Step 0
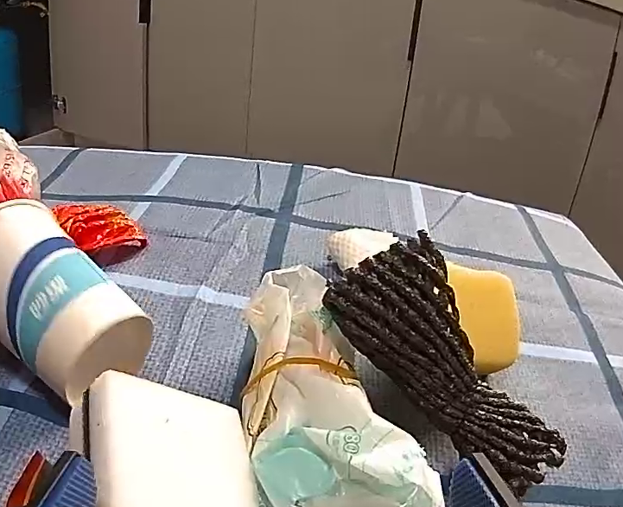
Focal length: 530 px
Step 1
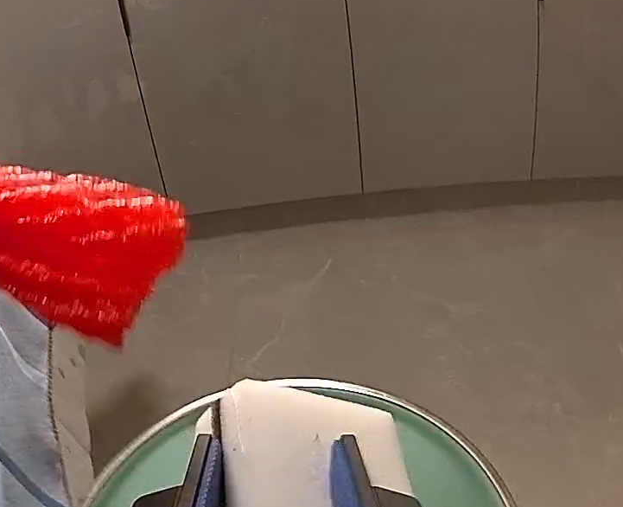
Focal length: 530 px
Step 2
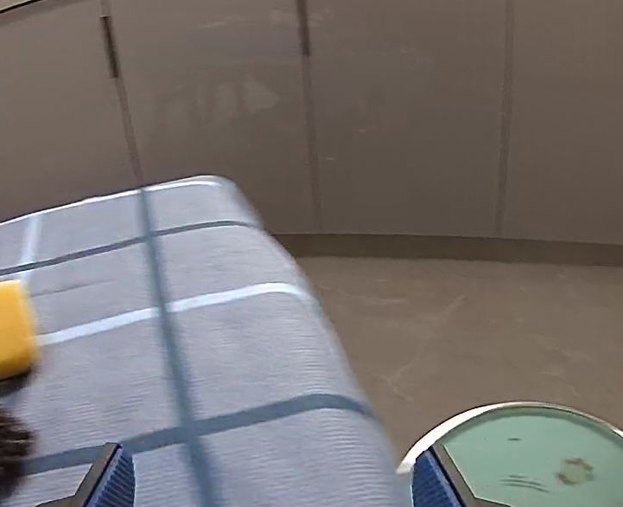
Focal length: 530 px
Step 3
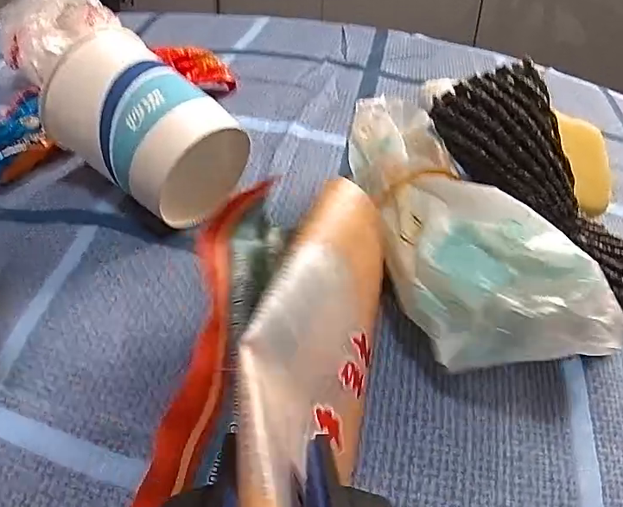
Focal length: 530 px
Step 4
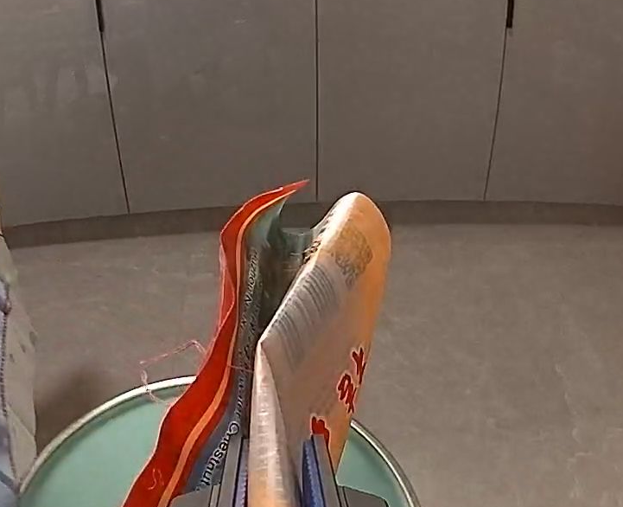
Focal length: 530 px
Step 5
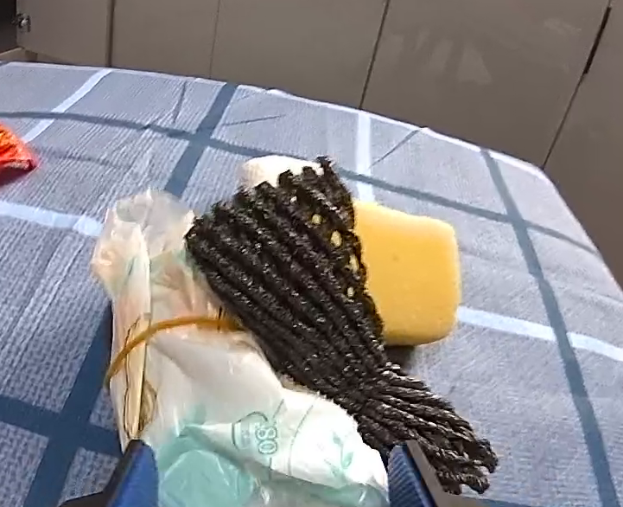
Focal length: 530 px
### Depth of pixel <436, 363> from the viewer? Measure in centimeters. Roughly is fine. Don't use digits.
Twenty-two centimetres.

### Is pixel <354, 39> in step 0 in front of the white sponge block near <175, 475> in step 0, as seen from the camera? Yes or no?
No.

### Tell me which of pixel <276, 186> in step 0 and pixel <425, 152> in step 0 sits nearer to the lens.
Pixel <276, 186> in step 0.

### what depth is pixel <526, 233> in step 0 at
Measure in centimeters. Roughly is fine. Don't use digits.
Forty-three centimetres.

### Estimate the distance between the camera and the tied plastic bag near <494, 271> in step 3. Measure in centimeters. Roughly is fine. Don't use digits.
Sixteen centimetres.

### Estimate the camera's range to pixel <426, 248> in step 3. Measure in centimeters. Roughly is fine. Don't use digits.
Seventeen centimetres.

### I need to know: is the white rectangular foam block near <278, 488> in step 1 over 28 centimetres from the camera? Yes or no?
No.

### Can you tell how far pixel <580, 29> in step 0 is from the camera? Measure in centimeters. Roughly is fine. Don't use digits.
Ninety-three centimetres.

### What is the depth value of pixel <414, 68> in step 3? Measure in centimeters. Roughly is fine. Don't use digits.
Thirty-nine centimetres.

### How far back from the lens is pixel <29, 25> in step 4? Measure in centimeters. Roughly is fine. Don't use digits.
Ninety-two centimetres.

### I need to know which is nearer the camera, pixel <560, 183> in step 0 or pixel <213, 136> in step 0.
Pixel <560, 183> in step 0.

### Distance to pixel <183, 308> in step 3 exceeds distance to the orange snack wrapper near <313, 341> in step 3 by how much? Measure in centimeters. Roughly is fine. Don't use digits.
Six centimetres.

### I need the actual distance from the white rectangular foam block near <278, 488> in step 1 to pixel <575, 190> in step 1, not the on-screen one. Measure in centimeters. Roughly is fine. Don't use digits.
One hundred thirty centimetres.

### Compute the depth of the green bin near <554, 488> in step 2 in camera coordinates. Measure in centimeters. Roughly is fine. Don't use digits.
Thirty-eight centimetres.

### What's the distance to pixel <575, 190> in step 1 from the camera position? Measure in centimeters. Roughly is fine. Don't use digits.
One hundred twenty-one centimetres.

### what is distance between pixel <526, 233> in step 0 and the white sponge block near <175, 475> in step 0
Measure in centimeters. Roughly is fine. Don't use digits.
Thirty-eight centimetres.

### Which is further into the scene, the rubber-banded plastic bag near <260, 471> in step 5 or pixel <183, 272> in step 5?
Pixel <183, 272> in step 5.

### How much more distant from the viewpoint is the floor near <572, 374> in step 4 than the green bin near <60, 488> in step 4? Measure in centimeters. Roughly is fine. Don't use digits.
Sixty-two centimetres.

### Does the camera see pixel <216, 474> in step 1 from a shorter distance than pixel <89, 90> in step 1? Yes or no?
Yes.

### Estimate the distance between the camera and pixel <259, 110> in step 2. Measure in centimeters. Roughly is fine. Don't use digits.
One hundred fifteen centimetres.

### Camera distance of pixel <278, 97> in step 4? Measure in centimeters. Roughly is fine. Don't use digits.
One hundred eight centimetres.

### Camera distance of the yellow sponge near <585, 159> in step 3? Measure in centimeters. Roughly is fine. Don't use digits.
Twenty-four centimetres.

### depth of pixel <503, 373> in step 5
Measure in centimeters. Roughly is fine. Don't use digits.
Twenty-three centimetres.

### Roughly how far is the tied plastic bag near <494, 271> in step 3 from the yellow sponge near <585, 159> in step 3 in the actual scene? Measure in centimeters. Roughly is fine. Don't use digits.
Thirteen centimetres.

